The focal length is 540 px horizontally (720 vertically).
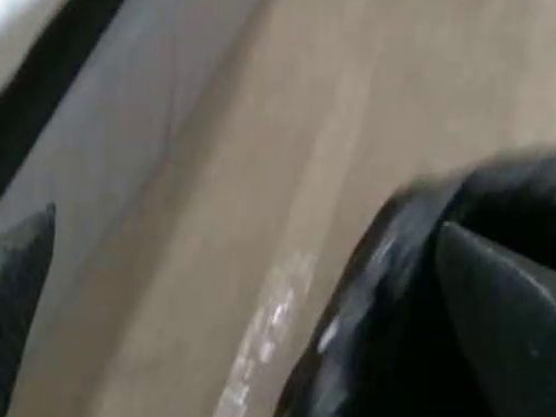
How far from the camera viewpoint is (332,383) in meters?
0.199

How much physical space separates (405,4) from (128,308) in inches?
18.74

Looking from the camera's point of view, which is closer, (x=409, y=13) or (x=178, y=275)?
(x=178, y=275)

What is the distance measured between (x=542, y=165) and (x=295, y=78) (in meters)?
0.427

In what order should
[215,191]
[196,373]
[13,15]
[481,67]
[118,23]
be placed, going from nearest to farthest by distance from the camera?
[13,15], [118,23], [196,373], [215,191], [481,67]

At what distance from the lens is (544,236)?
10.08 inches

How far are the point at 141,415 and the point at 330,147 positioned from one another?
0.304m

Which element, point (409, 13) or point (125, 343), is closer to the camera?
point (125, 343)

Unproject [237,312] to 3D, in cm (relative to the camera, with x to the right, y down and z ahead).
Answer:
(-4.0, 7.5, 50.6)

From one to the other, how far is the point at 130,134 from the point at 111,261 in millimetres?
100

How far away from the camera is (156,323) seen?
1.612 ft

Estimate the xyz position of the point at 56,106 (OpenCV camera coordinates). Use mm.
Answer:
(-154, -53, 353)

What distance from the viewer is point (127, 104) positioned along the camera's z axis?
1.491 feet

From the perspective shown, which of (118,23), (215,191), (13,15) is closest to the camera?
(13,15)

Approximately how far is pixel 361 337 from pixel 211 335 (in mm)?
303

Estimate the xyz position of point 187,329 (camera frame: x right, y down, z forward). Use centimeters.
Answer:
(-8.6, 8.6, 49.3)

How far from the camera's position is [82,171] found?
1.381ft

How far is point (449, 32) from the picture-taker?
0.718m

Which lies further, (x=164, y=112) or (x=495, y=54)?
(x=495, y=54)

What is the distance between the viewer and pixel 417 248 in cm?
22.7

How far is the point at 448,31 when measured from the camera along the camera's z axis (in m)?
0.720

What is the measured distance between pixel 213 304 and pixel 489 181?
0.314 meters

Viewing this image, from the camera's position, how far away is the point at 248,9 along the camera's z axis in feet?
2.192
